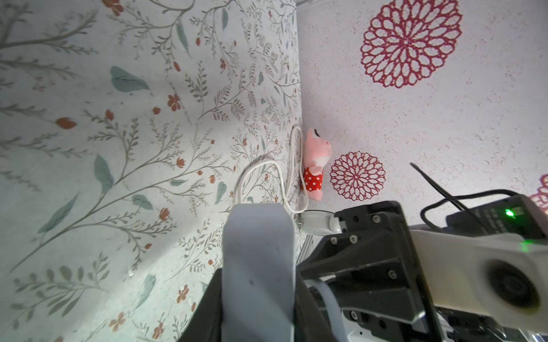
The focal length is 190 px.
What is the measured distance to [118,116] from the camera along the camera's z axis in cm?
15.2

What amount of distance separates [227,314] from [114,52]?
186 mm

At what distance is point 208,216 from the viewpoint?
242mm

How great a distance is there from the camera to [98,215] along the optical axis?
0.469ft

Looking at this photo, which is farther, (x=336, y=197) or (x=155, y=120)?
(x=336, y=197)

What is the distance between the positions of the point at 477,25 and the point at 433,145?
271 millimetres

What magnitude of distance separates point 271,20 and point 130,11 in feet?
0.990

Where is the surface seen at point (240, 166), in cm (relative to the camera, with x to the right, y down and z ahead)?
(-3.2, -0.4, 29.8)

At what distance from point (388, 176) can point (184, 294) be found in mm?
666

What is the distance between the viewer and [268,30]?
0.372m

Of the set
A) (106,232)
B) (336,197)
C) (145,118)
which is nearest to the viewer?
(106,232)

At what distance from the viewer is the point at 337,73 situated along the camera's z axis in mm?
613

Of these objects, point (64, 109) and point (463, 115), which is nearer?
point (64, 109)

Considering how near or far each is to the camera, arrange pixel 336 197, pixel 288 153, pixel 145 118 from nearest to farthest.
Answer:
pixel 145 118 → pixel 288 153 → pixel 336 197

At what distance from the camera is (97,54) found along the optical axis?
5.49 inches

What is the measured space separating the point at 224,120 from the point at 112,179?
0.150 metres

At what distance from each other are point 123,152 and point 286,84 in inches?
15.09

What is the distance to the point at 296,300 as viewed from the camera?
2.79 inches

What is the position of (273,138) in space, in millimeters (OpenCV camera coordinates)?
(26, -61, 397)

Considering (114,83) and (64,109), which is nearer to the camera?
(64,109)

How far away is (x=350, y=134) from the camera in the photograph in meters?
0.648

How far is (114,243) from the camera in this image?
0.500ft

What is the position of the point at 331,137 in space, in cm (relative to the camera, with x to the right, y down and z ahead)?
(25.3, -10.6, 68.0)
